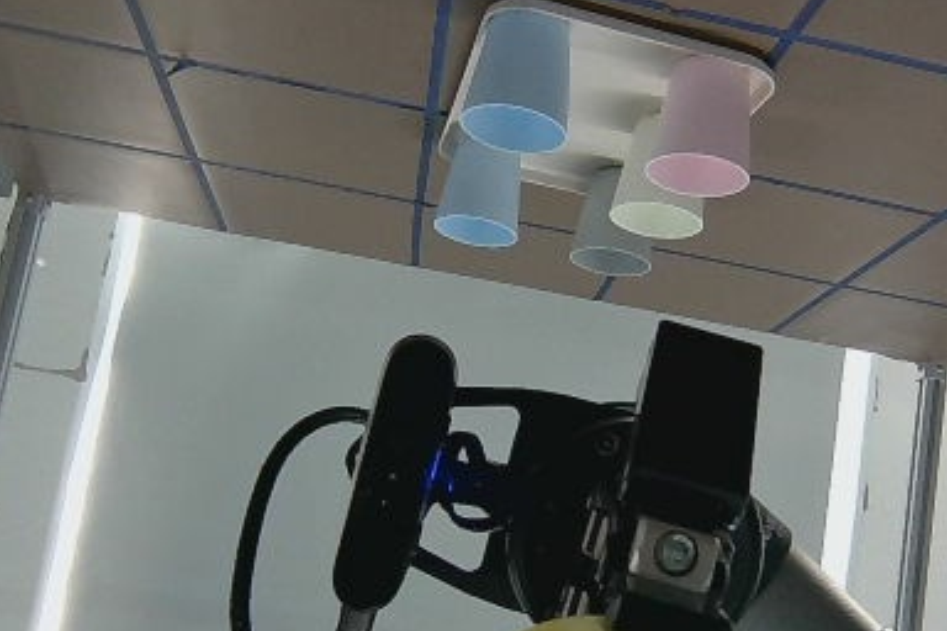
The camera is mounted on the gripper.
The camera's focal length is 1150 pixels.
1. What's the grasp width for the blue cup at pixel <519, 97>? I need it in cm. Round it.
That'd be about 6 cm.
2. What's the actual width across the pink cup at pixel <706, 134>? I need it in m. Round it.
Roughly 0.06 m.
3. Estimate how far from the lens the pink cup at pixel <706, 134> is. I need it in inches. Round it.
Depth: 32 in.
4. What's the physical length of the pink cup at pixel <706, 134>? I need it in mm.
Probably 99 mm.
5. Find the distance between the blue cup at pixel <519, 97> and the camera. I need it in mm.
Somewhere near 780 mm.
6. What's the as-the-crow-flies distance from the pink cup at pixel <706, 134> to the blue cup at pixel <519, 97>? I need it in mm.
The distance is about 137 mm.
